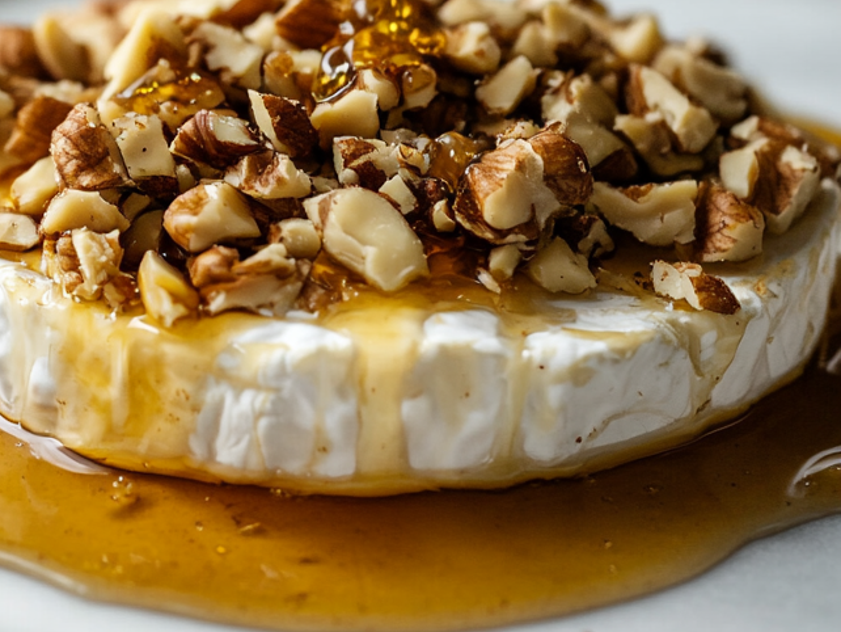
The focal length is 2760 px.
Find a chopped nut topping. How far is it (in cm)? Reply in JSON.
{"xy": [368, 237], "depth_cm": 31.3}
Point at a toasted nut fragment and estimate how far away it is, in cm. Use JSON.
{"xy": [523, 188], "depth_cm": 31.4}
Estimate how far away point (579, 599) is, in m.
0.298
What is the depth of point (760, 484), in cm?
31.9
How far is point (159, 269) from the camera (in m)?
0.312
